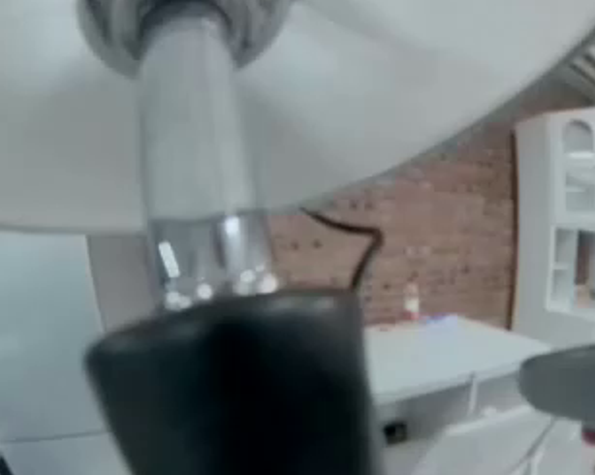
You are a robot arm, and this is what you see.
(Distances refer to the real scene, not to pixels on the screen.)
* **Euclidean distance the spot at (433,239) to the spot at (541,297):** 0.78 m
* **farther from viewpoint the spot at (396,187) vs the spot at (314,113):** the spot at (396,187)
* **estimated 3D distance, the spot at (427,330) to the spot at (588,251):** 1.84 m
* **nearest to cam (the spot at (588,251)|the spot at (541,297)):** the spot at (541,297)
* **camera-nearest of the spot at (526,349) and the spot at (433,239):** the spot at (526,349)
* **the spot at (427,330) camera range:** 1.13 m
